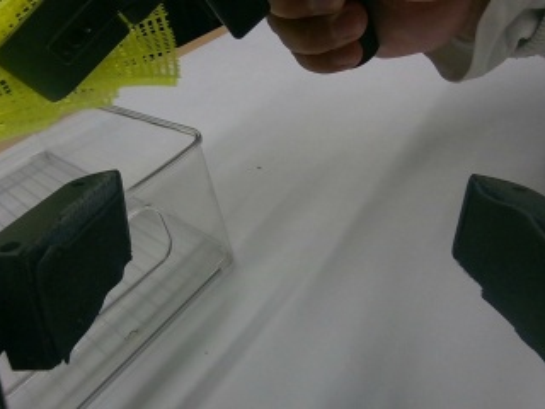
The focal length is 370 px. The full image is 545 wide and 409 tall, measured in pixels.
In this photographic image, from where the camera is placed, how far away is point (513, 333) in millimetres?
154

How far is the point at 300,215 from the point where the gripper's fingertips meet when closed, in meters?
0.114

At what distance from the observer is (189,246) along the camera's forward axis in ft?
0.574

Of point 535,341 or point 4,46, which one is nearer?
point 535,341

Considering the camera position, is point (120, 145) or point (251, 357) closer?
point (251, 357)

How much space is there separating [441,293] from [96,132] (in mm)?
220

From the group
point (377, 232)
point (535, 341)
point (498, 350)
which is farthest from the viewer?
point (377, 232)

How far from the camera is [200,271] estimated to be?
19.2 cm

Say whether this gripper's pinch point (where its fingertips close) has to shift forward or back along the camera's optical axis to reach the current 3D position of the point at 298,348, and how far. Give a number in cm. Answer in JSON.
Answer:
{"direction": "forward", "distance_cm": 4.9}

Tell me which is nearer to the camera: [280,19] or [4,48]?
[4,48]

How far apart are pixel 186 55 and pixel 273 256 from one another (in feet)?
1.358

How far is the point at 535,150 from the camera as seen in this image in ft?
0.787

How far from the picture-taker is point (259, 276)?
19.5 cm

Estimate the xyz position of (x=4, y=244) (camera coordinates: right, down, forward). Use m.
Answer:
(-0.047, 0.007, 0.062)

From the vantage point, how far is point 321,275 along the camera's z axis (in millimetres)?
190

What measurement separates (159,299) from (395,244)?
127mm

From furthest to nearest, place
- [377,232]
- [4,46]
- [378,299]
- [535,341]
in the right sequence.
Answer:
[377,232]
[378,299]
[4,46]
[535,341]

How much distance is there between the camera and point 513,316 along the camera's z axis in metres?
0.078

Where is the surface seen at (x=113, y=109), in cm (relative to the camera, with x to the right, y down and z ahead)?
(-8.7, -5.2, 19.9)

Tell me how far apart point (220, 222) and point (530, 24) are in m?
0.178

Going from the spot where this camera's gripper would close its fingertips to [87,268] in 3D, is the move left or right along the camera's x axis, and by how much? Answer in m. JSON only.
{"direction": "left", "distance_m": 0.046}

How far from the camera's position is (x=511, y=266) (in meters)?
0.077

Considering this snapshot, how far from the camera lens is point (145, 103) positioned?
403mm

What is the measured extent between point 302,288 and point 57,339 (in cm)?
13.3

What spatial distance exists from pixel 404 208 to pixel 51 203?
0.616 feet

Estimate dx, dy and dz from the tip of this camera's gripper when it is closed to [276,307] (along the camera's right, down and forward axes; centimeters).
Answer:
(-0.6, 4.4, 6.6)

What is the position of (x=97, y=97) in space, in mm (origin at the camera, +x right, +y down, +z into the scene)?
(-68, -42, 141)
